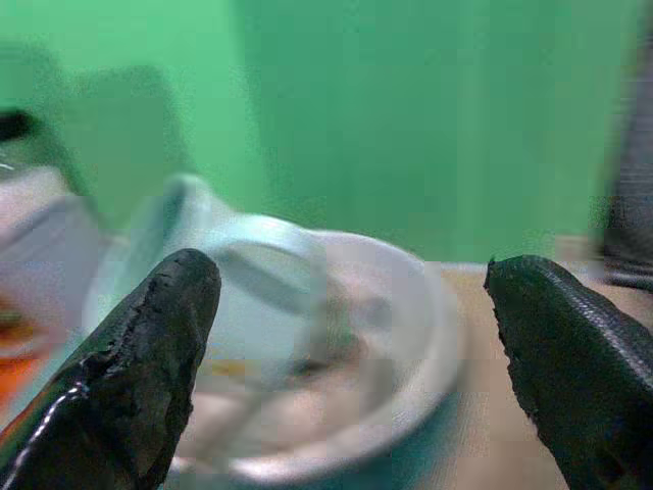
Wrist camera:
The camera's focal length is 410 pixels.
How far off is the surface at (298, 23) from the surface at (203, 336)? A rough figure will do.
255 millimeters

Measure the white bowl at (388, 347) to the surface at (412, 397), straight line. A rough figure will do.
54 millimeters

